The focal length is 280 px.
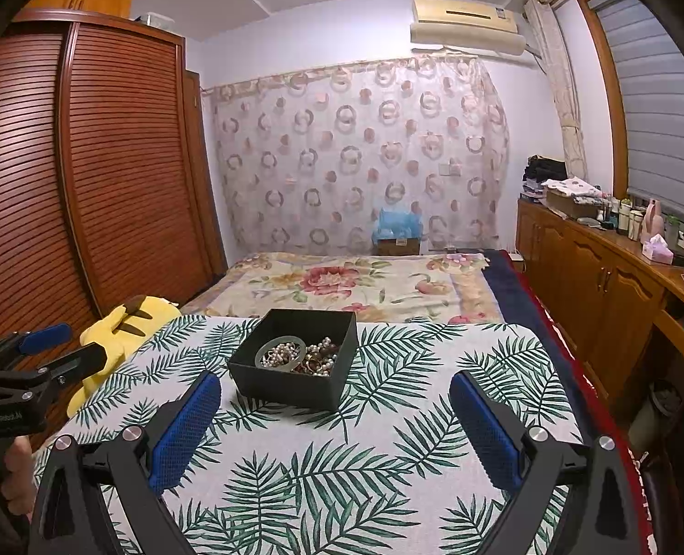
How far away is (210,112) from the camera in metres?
1.95

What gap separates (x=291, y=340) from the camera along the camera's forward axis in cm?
37.9

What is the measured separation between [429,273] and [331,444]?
1131mm

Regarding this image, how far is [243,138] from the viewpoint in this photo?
2.03m

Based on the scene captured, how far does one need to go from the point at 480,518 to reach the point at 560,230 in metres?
1.73

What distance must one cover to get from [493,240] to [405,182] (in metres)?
0.83

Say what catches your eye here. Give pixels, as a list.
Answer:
- bangle (281, 352)

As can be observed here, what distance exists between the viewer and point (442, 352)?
1.185 feet

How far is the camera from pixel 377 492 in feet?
0.64

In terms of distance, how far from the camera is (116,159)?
0.76 meters

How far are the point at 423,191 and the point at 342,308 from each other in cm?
138.3

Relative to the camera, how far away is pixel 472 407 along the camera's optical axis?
8.6 centimetres

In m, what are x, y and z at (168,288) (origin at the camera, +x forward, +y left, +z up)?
(1.109, 0.785, -0.040)

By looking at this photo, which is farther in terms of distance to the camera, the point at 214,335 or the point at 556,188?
the point at 556,188

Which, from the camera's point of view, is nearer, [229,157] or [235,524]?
[235,524]

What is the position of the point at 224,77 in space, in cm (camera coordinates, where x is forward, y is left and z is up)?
(182.6, 98.1, 174.1)

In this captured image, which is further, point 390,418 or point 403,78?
point 403,78

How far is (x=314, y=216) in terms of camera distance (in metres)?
2.23
